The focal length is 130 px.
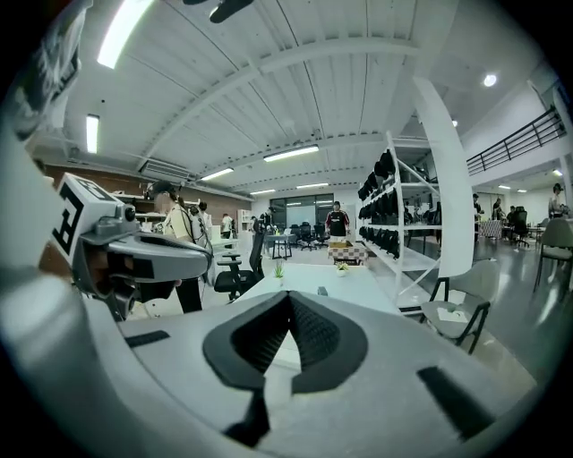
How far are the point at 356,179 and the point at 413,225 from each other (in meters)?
3.961

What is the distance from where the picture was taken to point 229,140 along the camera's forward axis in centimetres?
249.7

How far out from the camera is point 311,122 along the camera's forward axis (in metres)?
2.089

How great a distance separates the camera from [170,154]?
2450 millimetres

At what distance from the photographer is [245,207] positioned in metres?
5.541

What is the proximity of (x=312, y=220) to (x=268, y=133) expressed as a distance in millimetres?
3419

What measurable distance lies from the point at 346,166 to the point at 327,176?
0.782 metres

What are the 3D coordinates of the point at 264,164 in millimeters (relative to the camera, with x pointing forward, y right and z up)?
(3793, -701, 1806)

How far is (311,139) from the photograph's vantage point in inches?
103.96

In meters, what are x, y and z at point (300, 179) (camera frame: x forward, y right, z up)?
(4.764, 0.449, 1.654)

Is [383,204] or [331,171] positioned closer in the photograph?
[383,204]

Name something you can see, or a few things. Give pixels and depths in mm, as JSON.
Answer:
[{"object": "stapler", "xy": [321, 291], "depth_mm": 489}, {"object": "table", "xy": [350, 284], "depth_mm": 625}]

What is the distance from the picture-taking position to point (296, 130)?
2320 mm

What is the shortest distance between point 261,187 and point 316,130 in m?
3.231

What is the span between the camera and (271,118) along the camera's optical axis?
1992mm

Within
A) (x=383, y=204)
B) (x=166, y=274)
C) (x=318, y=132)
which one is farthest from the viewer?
(x=318, y=132)

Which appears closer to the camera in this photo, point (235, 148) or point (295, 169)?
point (235, 148)

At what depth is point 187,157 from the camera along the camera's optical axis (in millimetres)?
2823
